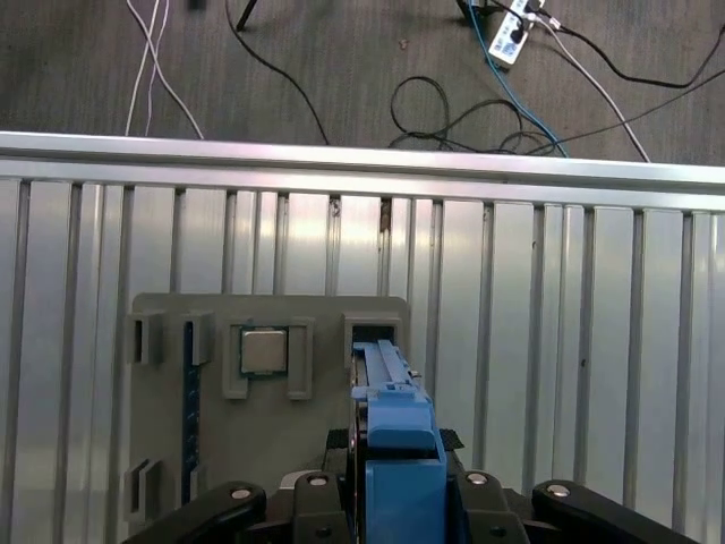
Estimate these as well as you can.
Say the depth of point (451, 521). Tell me briefly.
11.3 centimetres, roughly.
Let me know the depth of point (139, 134). Tell me briefly.
Looks like 119.6 centimetres.
Quick sanity check: the small square chip at (263, 350) more than 60 centimetres out from the camera?
no
What's the camera depth reading for the grey holder at (160, 323)? Tell me briefly.
It's roughly 33.1 centimetres from the lens.
